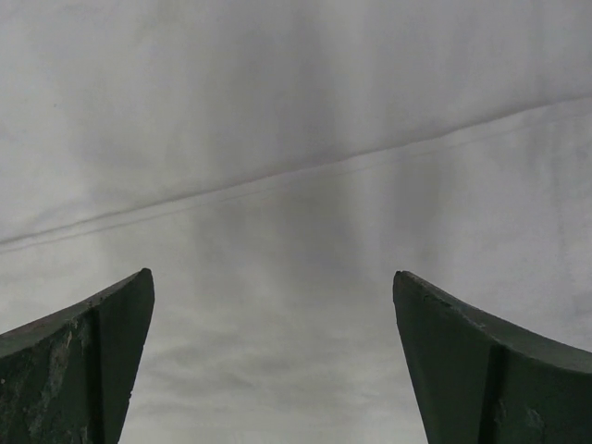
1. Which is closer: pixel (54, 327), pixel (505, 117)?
pixel (54, 327)
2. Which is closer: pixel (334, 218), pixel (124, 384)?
pixel (124, 384)
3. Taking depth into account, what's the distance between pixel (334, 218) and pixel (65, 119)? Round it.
~5 inches
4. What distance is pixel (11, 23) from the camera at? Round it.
~7 inches
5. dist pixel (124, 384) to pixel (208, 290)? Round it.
~3 inches
